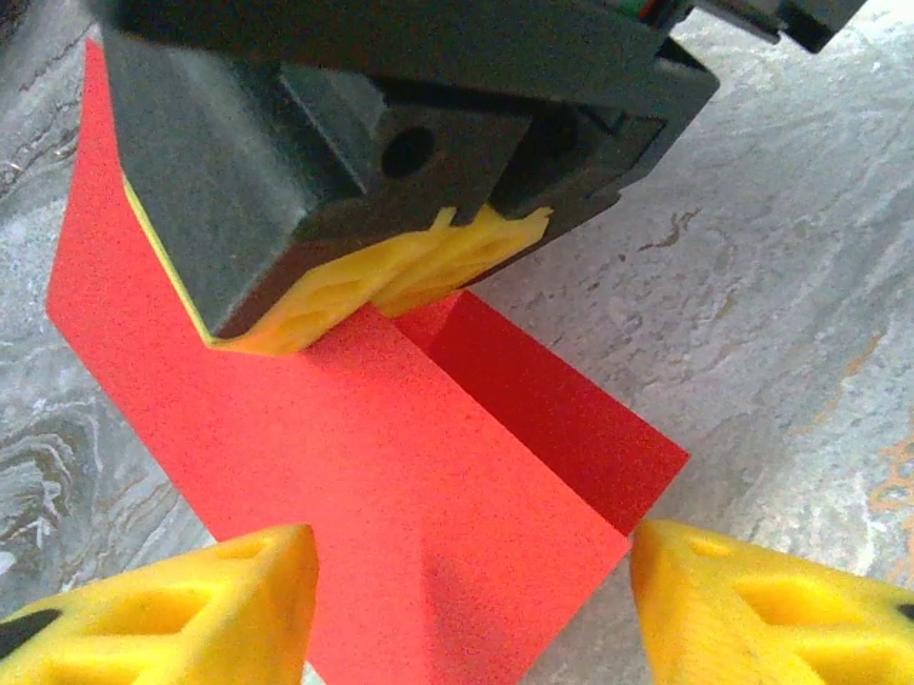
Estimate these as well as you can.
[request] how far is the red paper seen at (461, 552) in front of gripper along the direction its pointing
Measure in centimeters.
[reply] 0.8
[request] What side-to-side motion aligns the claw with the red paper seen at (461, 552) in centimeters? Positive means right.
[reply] -0.2
